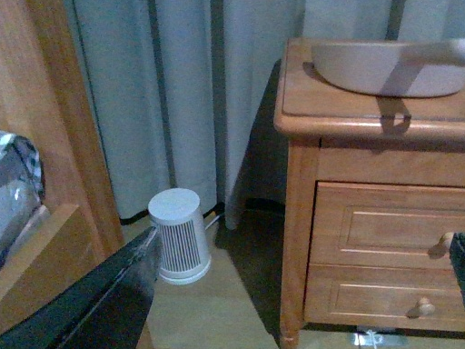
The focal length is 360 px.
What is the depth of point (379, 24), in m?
0.718
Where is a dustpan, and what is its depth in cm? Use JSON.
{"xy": [391, 66], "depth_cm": 42.8}
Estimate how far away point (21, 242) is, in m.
0.346
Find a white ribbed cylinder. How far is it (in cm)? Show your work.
Location: (180, 234)
Edges: (171, 189), (188, 283)
Size in pixels = √((188 − 171)² + (283 − 189)²) = 96 px
Real size ≈ 22.0 cm
Distance = focal length × real size / size in pixels = 360 × 22.0 / 96 = 82.5 cm
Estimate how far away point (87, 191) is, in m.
0.436
